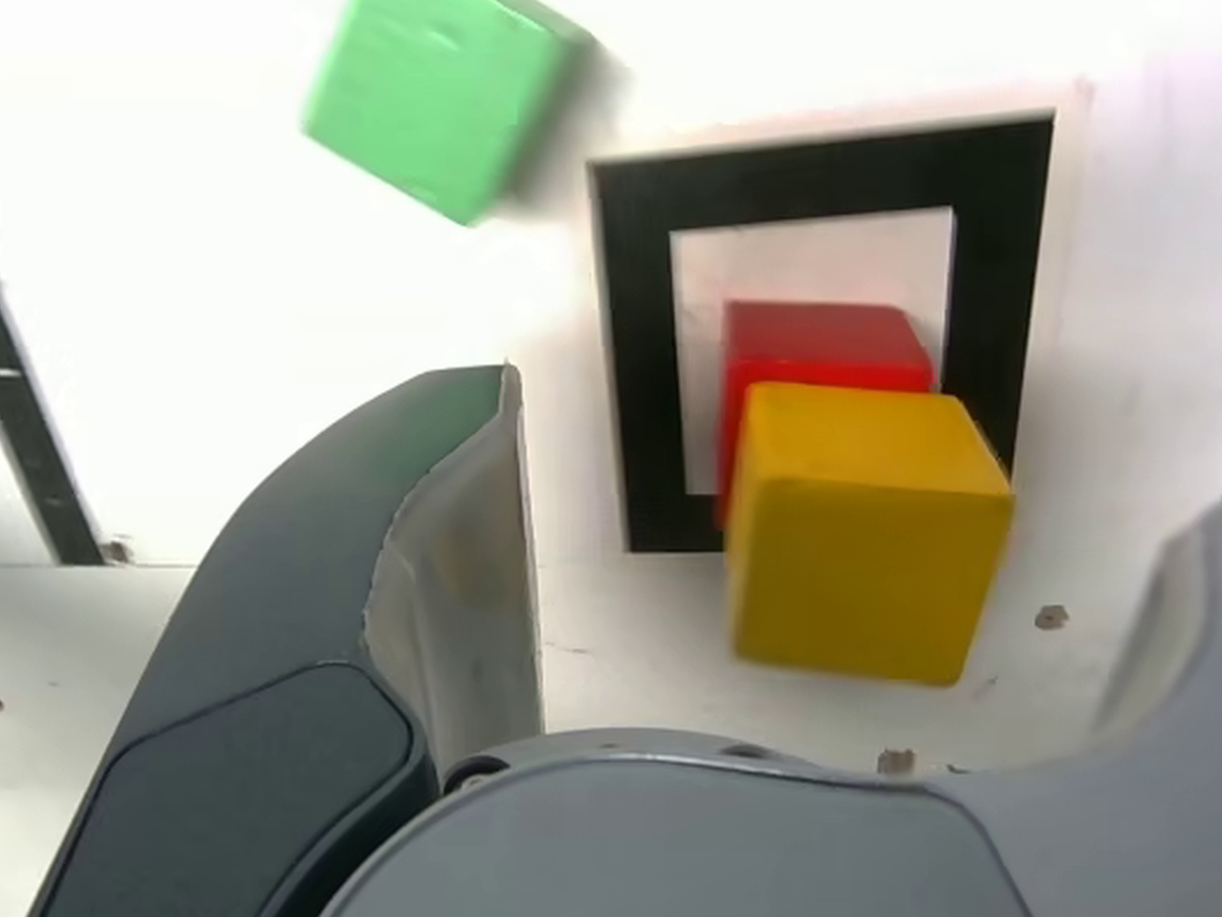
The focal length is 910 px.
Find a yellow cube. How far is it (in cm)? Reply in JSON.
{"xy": [869, 516], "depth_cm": 14.7}
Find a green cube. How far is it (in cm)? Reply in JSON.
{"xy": [449, 63], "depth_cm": 16.5}
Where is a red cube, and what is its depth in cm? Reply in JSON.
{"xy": [798, 343], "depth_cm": 19.1}
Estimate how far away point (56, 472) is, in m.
0.280
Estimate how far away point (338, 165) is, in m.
0.219
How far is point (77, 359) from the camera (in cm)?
25.9
